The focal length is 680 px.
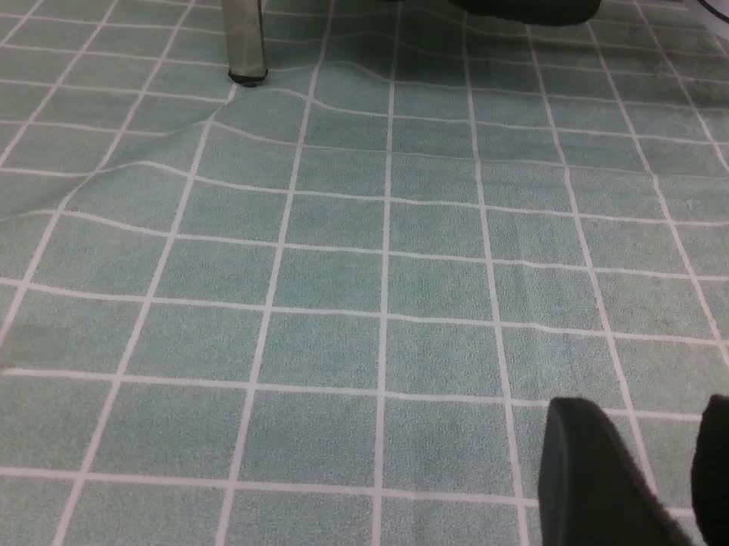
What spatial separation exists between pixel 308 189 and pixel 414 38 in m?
0.19

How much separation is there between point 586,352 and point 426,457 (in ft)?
0.31

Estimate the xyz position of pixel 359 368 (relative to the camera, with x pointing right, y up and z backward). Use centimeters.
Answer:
(-0.2, -4.0, -28.7)

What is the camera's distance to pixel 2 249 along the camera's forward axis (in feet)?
1.04

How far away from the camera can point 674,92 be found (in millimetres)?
461

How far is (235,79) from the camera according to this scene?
42.4 centimetres

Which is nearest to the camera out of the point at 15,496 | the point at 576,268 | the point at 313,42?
the point at 15,496

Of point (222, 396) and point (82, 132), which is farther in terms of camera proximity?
point (82, 132)

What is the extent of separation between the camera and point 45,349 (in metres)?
0.28

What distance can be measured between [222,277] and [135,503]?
111 mm

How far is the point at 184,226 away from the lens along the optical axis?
33.8 centimetres

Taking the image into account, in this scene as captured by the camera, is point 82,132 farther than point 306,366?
Yes

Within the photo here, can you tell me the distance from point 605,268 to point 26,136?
0.32 m

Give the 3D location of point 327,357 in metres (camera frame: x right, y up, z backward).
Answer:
(-0.016, -0.036, -0.291)

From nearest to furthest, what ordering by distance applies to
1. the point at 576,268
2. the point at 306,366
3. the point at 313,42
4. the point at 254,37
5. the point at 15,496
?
the point at 15,496 < the point at 306,366 < the point at 576,268 < the point at 254,37 < the point at 313,42

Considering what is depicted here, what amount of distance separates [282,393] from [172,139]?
0.18 m

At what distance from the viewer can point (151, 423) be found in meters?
0.26

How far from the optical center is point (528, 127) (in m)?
0.42

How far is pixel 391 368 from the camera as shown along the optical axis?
0.947 feet

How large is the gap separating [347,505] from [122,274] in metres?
0.15

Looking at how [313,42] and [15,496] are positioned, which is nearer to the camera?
[15,496]

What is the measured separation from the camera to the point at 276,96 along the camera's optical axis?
0.42 m

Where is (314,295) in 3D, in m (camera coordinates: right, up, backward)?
(-0.023, -0.010, -0.314)
